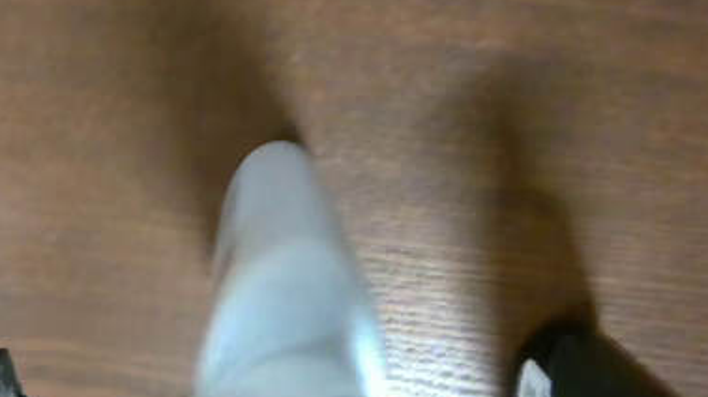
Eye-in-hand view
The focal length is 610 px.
Comparing the spot at (x=564, y=308) and the spot at (x=446, y=57), the smaller distance from the camera belongs to the spot at (x=446, y=57).
In camera coordinates, the spot at (x=413, y=233) has a depth of 20.0 centimetres.
The range from the camera to the spot at (x=141, y=386) is 19.8 centimetres.
Seen from the camera, the spot at (x=203, y=72) lies at a depth of 17.4 centimetres.
